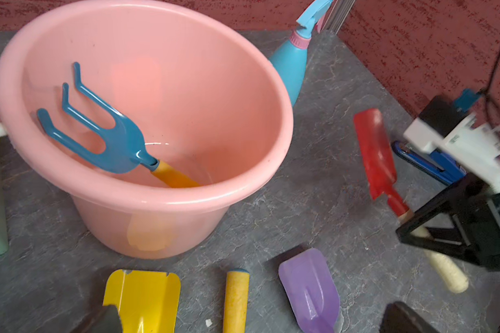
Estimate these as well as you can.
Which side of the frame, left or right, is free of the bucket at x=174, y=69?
right
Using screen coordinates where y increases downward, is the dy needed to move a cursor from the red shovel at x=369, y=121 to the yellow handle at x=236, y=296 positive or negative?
positive
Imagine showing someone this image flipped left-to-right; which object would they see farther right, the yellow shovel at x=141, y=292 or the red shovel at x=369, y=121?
the yellow shovel
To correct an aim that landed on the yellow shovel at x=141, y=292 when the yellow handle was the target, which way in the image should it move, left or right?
right
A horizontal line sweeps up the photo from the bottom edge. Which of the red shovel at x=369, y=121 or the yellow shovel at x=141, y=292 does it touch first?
the yellow shovel
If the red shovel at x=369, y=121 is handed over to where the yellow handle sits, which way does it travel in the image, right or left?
left
